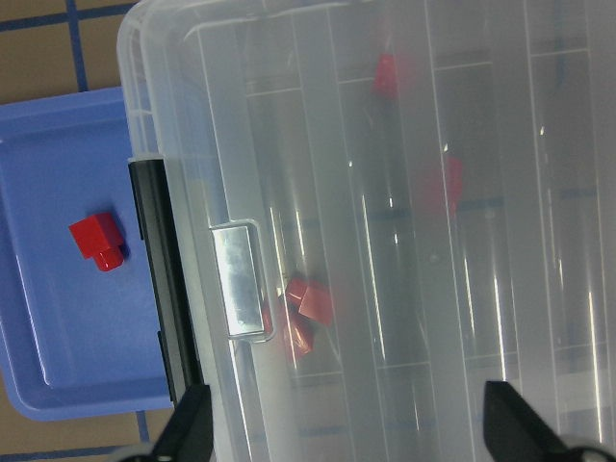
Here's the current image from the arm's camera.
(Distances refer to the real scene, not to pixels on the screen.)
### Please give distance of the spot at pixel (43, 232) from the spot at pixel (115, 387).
0.186 m.

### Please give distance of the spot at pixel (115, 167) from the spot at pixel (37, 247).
0.125 m.

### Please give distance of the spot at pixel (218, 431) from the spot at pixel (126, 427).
0.249 m.

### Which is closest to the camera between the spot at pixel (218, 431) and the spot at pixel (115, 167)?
The spot at pixel (218, 431).

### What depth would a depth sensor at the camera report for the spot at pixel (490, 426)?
0.140 m.

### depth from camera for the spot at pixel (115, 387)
0.495 m.

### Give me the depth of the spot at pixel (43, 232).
0.478 m.

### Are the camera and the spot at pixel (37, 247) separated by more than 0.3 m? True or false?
True.

